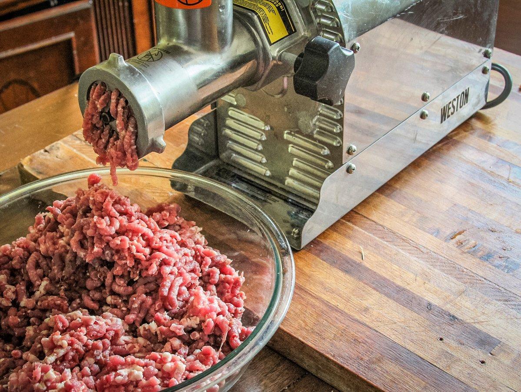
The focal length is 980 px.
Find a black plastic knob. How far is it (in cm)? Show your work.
Pixel: (323, 71)
Edge pixels: (313, 100), (332, 41)
Apparent size = sqrt((332 - 313)^2 + (100 - 41)^2) = 62 px
True size: about 6.0 cm
Distance from the camera = focal length * true size / apparent size = 980 * 6.0 / 62 = 94.8 cm
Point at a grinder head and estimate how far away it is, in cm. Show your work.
Pixel: (134, 98)
Edge pixels: (99, 63), (165, 146)
Apparent size = sqrt((165 - 99)^2 + (146 - 63)^2) = 106 px
True size: about 9.2 cm
Distance from the camera = focal length * true size / apparent size = 980 * 9.2 / 106 = 85.1 cm
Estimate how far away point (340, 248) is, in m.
1.099
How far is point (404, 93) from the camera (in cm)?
114.3
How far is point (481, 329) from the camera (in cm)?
99.8
